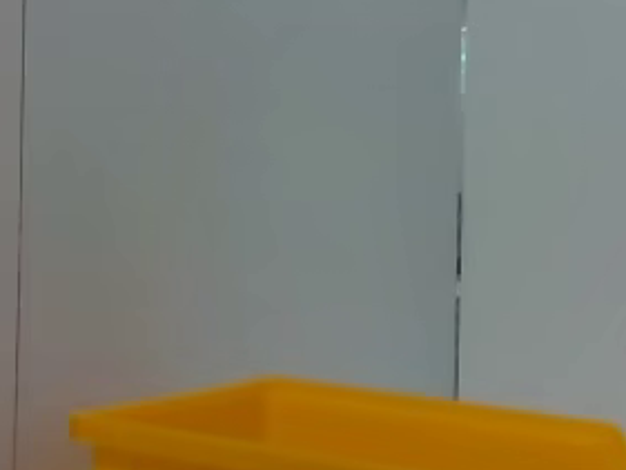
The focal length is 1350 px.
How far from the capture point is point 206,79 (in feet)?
2.27

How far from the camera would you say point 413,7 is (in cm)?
86.1

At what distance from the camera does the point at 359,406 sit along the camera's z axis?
2.076 ft

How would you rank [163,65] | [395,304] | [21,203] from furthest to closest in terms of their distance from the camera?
1. [395,304]
2. [163,65]
3. [21,203]

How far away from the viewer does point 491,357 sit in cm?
91.4

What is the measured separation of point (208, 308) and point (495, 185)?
0.28 meters

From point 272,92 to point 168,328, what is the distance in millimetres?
149

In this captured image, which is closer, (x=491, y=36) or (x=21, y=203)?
(x=21, y=203)

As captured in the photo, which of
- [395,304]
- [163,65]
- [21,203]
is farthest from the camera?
[395,304]

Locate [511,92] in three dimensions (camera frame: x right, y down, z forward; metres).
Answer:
(0.131, -0.095, 0.901)

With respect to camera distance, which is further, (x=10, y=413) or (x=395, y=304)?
(x=395, y=304)

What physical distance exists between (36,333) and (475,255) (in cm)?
39.0

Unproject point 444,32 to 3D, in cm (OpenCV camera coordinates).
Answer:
(8.7, -13.4, 89.5)

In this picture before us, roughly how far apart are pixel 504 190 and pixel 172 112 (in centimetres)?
30.7

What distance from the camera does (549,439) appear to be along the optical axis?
1.909 feet

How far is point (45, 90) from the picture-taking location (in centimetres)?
60.1

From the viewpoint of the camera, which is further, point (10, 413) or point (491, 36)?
point (491, 36)

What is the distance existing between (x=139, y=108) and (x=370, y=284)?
0.768ft

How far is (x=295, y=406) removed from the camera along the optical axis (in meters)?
0.65

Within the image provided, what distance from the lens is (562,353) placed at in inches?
35.03

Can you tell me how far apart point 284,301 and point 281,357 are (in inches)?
1.22

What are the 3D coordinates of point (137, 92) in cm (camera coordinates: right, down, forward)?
(-8.5, -6.9, 65.1)

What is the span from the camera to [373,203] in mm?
831
